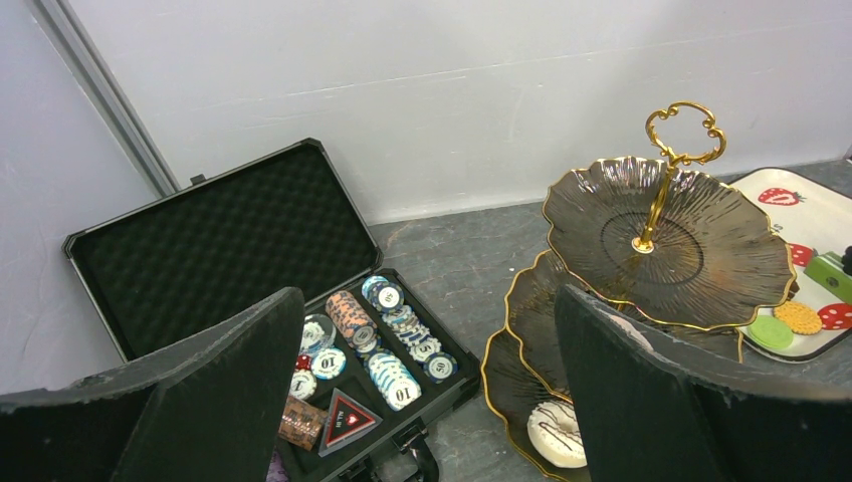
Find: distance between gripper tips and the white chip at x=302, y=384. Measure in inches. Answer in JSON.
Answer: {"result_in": 15.2}
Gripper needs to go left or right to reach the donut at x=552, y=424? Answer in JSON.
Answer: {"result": "right"}
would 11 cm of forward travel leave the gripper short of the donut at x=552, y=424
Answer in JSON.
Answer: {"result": false}
